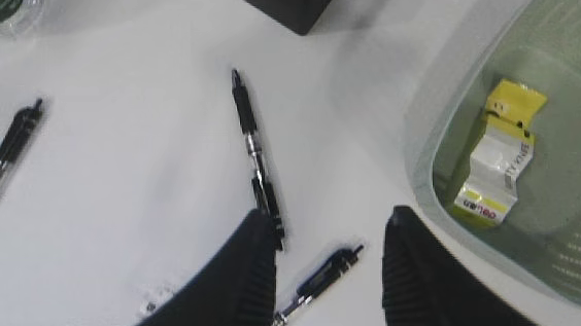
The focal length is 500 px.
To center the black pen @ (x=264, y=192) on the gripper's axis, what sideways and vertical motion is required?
left by 0.043 m, then down by 0.133 m
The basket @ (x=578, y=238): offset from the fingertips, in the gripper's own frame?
right by 0.191 m, then down by 0.167 m, then forward by 0.204 m
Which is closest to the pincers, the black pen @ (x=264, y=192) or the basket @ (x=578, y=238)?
black pen
